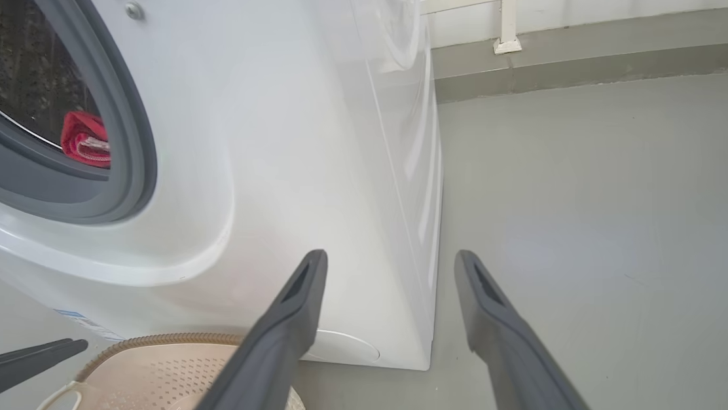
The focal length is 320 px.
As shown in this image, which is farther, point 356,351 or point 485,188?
point 485,188

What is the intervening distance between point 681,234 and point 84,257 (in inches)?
30.42

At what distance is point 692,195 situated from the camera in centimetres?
46.1

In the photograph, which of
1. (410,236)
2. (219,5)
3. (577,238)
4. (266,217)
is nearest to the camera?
(219,5)

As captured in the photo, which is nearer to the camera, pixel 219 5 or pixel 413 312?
pixel 219 5

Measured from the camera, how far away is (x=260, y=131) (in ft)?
0.558

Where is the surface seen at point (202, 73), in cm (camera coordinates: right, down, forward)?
(-8.4, -6.8, 16.9)

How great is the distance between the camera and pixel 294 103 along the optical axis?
0.154 m

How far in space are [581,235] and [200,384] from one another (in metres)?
0.594

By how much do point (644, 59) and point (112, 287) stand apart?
3.517ft

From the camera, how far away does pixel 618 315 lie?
0.377m

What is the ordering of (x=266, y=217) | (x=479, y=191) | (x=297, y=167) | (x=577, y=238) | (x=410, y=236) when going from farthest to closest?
1. (x=479, y=191)
2. (x=577, y=238)
3. (x=410, y=236)
4. (x=266, y=217)
5. (x=297, y=167)

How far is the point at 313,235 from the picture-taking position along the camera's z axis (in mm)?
226

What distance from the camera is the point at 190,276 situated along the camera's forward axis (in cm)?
31.2

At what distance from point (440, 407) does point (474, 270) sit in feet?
1.188

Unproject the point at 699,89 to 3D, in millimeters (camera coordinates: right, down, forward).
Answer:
(728, -252, 629)

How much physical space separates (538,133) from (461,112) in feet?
0.672

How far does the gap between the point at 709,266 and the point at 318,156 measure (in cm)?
53.3

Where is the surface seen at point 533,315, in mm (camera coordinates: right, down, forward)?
(224, 146, 408)

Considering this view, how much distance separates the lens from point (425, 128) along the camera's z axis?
0.377 m

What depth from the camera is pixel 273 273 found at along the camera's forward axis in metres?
0.276

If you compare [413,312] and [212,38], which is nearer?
[212,38]

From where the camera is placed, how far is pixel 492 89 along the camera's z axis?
2.631 feet
